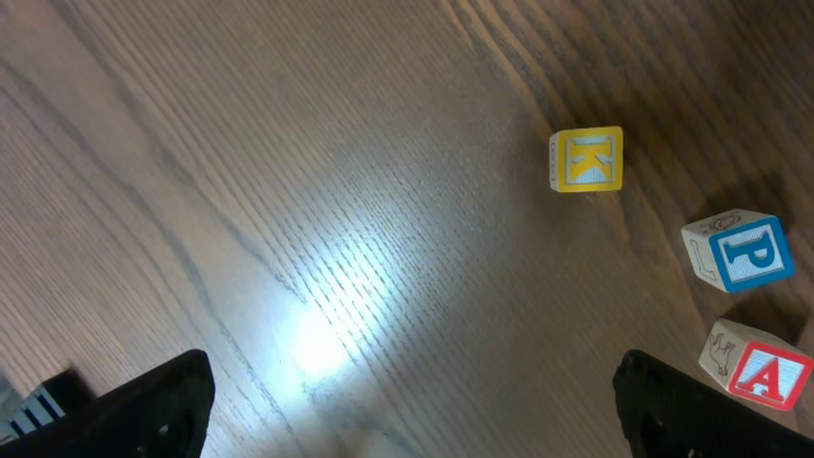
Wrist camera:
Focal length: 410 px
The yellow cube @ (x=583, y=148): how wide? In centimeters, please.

3.2 cm.

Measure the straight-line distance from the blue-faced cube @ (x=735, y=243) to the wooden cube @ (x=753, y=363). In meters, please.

0.060 m.

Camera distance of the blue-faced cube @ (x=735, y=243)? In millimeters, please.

191 mm.

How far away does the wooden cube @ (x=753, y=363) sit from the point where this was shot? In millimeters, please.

197 mm.

